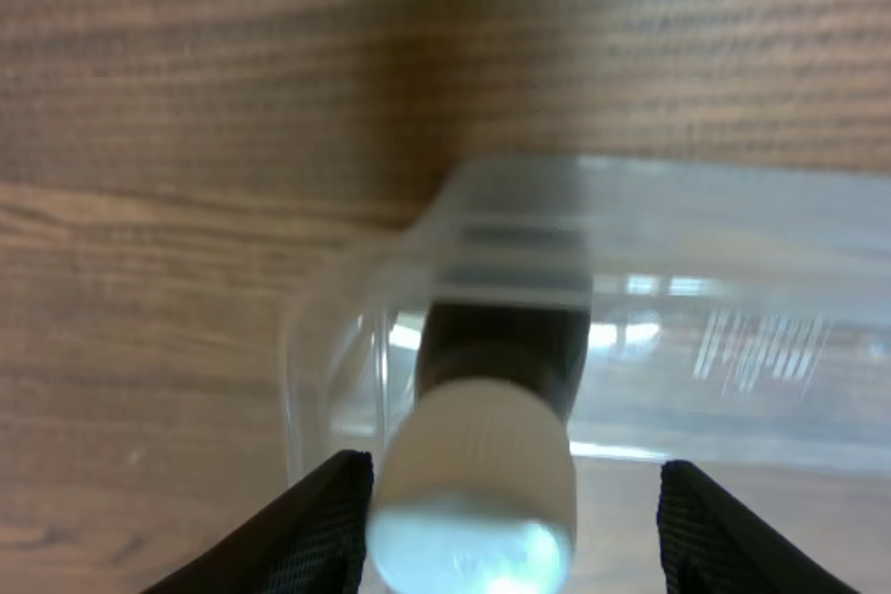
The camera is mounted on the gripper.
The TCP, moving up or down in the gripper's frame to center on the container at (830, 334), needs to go 2.9 cm down.
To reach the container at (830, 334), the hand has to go right.
